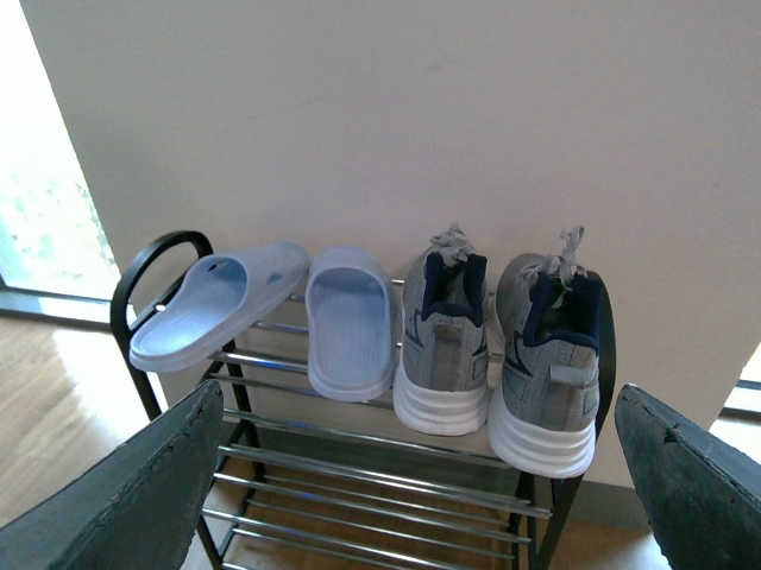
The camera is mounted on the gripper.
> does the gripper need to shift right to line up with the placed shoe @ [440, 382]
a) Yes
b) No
a
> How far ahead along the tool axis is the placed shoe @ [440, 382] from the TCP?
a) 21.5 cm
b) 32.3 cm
a
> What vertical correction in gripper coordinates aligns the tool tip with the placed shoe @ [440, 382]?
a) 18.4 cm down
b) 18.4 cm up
a
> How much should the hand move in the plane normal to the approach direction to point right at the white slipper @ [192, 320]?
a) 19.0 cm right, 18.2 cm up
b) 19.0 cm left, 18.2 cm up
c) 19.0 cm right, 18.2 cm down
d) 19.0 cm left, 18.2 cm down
d
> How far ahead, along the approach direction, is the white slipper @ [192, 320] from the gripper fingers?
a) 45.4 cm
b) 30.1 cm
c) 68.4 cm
b
